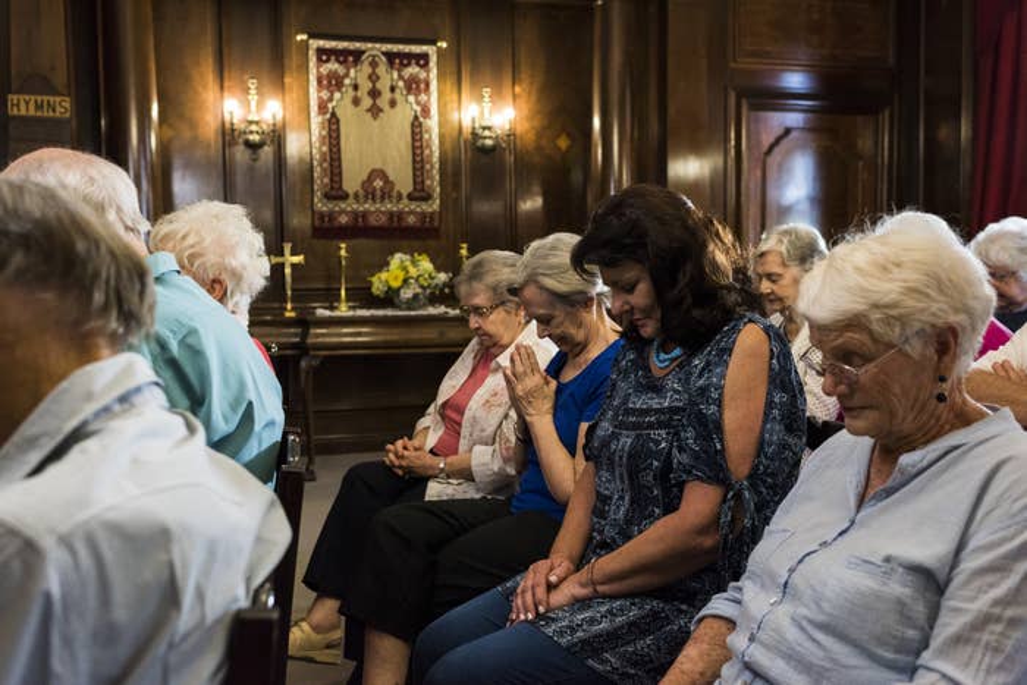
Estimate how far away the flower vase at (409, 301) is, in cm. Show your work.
Edge pixels: (392, 301), (428, 301)
Actual size ≈ 21.0 cm
Apparent size = 428 - 392 = 36 px
Focal length ≈ 1050 px
Distance from the camera = focal length × actual size / apparent size = 1050 × 21.0 / 36 = 612.5 cm
